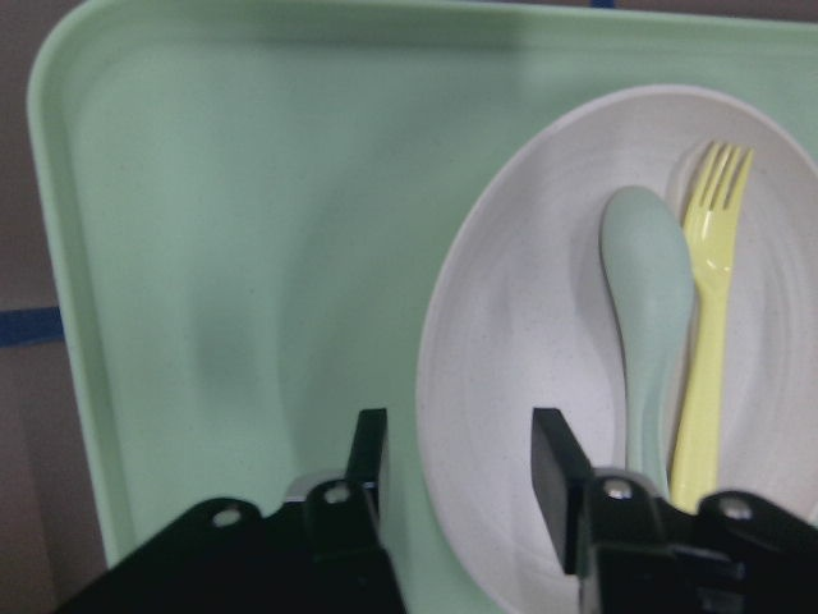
required lateral move for the grey-green spoon	right
finger-to-fork gap (centimetres)	15.3
the grey-green spoon approach depth from the gripper tips (centimetres)	7.0
Up/down (gripper camera) from the gripper axis to the grey-green spoon	up
